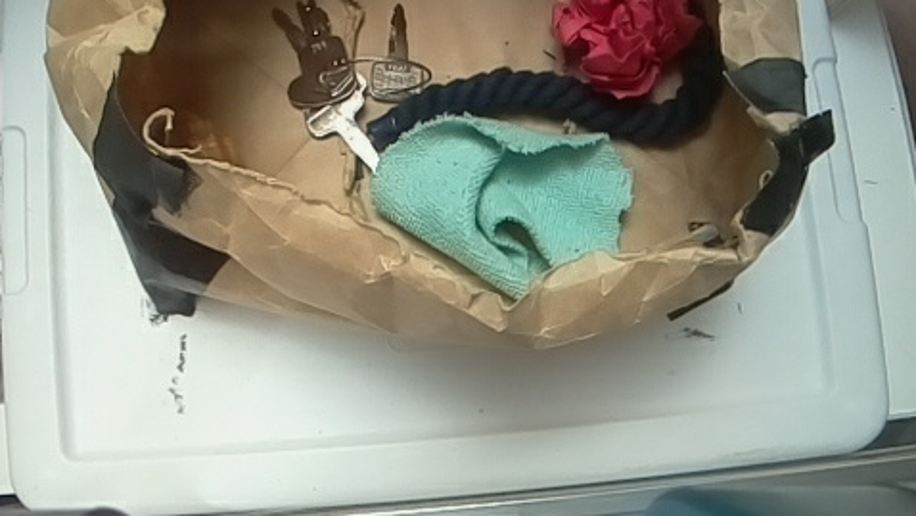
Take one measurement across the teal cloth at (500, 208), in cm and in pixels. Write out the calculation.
Actual span ≈ 11.2 cm
Edge pixels: (370, 191), (621, 225)
Apparent span = √((621 − 370)² + (225 − 191)²) = 253 px
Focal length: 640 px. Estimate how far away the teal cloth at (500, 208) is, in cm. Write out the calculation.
Distance from the camera = focal length × actual span / apparent span = 640 × 11.2 / 253 = 28.3 cm
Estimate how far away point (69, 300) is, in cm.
29.6
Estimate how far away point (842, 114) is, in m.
0.290
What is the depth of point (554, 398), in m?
0.282
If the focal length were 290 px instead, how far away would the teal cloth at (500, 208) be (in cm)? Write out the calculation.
Distance from the camera = focal length × actual span / apparent span = 290 × 11.2 / 253 = 12.8 cm
